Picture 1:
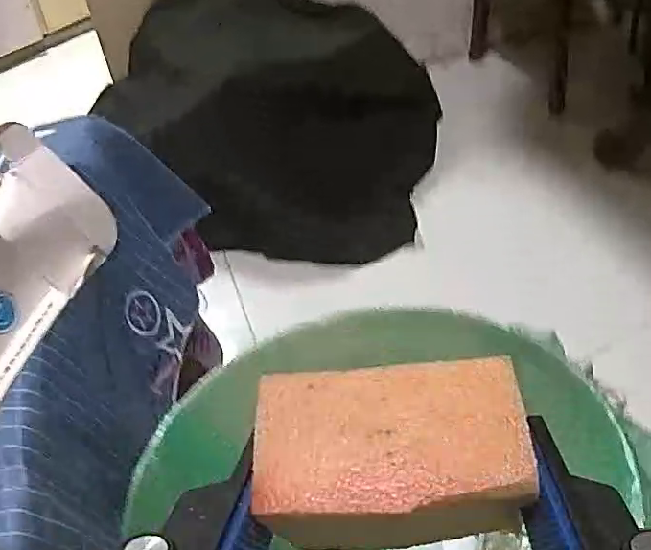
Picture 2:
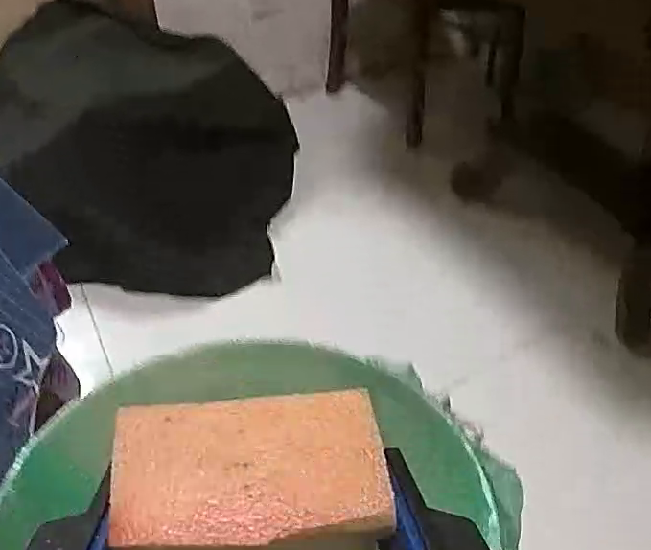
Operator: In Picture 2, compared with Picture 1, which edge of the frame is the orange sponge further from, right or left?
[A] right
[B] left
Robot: A
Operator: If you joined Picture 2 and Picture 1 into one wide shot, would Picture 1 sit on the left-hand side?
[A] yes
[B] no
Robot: A
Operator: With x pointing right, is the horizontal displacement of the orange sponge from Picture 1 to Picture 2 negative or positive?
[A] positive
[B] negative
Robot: B
